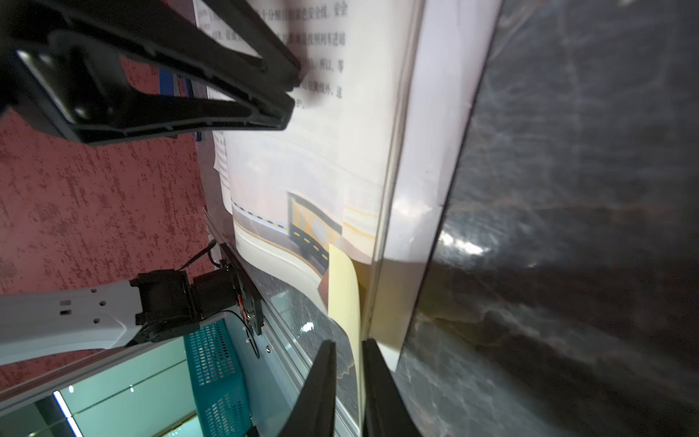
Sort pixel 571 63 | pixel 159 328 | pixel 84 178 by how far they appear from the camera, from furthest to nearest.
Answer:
pixel 84 178 > pixel 159 328 > pixel 571 63

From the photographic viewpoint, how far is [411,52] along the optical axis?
0.078m

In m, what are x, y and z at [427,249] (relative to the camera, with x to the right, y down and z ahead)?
(0.034, 0.013, 0.101)

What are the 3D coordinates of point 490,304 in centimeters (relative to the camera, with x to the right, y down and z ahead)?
(5.1, 3.0, 8.7)

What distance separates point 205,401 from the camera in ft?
1.868

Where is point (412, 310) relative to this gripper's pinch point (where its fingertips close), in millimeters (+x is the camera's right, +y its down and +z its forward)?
(32, -9, 21)

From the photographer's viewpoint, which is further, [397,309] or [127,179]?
[127,179]

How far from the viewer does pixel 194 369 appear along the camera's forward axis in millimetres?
617

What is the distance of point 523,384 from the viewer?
0.083 m

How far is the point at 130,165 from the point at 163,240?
0.178 m

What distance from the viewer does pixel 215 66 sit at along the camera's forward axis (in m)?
0.083

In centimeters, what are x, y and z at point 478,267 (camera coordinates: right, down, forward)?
(4.8, 1.7, 8.7)

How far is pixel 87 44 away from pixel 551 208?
0.451 ft

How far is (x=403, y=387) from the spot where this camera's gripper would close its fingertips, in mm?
62

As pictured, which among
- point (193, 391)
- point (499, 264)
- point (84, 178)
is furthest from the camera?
point (193, 391)

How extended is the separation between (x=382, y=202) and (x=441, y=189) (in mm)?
25

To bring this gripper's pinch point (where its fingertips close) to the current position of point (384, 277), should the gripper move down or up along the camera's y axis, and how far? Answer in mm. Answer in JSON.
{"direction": "up", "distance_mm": 22}

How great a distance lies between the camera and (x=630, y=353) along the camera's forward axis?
0.061 metres

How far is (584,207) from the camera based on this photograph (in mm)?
62

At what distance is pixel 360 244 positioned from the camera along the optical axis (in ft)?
0.390

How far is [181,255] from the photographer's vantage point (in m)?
0.653

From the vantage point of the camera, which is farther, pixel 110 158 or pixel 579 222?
pixel 110 158

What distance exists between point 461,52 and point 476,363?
103mm

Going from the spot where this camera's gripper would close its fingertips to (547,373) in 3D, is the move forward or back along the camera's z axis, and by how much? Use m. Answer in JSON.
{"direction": "back", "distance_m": 0.019}

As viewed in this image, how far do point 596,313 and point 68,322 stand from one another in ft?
1.328

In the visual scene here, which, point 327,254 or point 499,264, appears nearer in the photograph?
point 499,264

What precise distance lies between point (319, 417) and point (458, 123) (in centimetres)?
9.1
